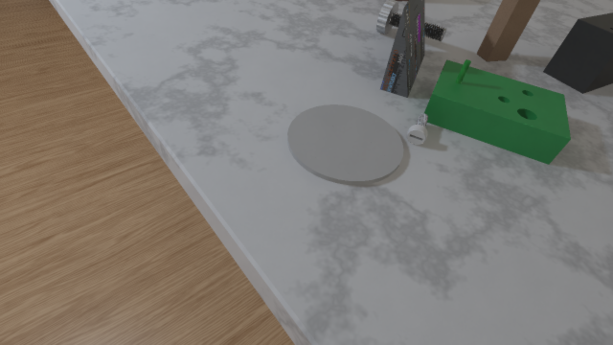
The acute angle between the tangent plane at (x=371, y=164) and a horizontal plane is 0 degrees.
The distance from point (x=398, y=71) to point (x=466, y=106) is 7.0cm.
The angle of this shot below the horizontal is 46 degrees.
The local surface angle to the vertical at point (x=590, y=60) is 0 degrees.
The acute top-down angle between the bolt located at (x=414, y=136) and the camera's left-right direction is 65 degrees.
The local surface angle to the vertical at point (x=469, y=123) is 0 degrees.
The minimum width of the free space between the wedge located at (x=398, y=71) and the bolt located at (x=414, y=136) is 3.9cm.
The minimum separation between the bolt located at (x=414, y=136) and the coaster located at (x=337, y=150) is 0.5cm.
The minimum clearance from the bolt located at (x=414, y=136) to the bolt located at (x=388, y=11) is 15.3cm.
